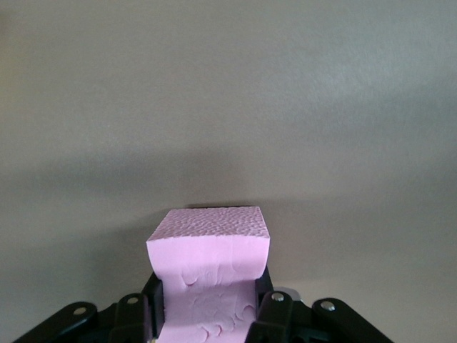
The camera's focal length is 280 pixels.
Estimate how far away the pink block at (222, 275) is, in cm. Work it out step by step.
Real span ≈ 5.0 cm
Edge pixels: (159, 277), (261, 274)
Apparent span = √((261 − 159)² + (277 − 274)²) = 102 px
Distance = focal length × real span / apparent span = 280 × 5.0 / 102 = 13.7 cm
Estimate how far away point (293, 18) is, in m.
0.18
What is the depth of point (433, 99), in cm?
18.3
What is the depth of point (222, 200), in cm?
19.6
